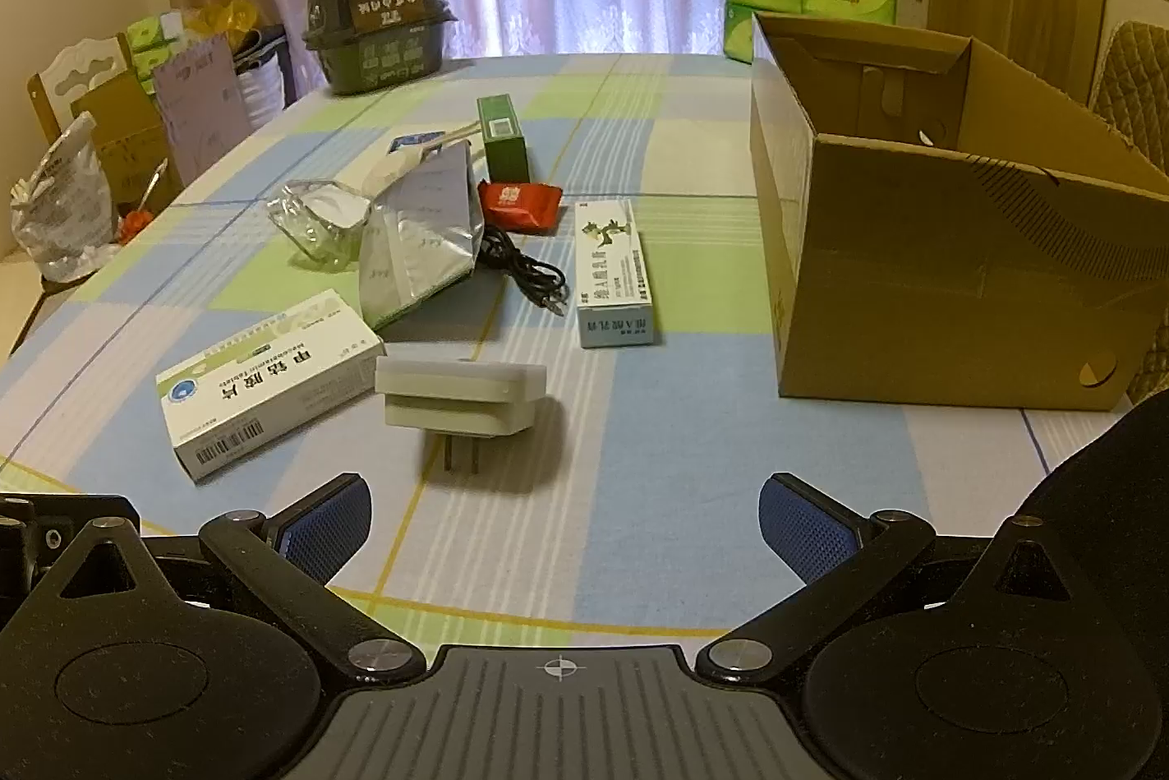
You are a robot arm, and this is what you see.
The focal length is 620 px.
Operator: If the image were cropped to keep only x < width / 2, would the part of the open cardboard box @ (964, 272) be cut out?
Robot: Yes.
Operator: Turn this picture through a full turn: is the open cardboard box @ (964, 272) then on the left or right of it?
Robot: Right.
